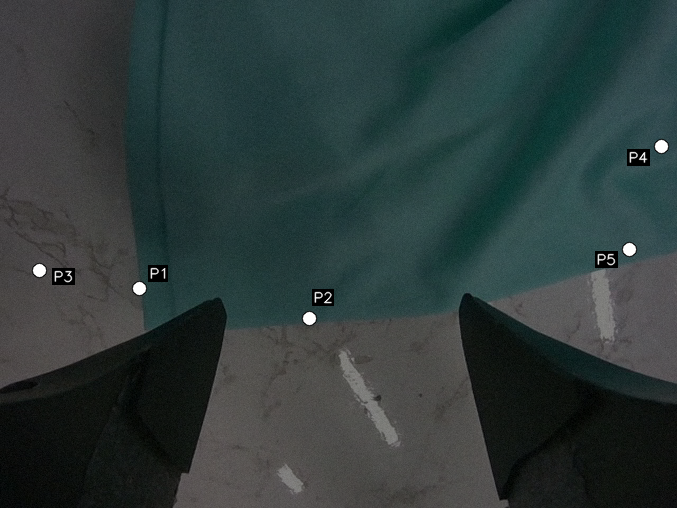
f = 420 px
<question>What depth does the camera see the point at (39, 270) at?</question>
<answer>About 174 mm.</answer>
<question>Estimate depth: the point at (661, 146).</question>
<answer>About 209 mm from the camera.</answer>
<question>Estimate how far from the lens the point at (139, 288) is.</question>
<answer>187 mm, roughly.</answer>
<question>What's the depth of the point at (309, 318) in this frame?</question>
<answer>The point at (309, 318) sits about 213 mm away.</answer>
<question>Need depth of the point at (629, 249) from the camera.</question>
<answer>Looks like 236 mm.</answer>
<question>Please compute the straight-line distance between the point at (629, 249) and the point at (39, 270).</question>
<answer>About 301 mm.</answer>
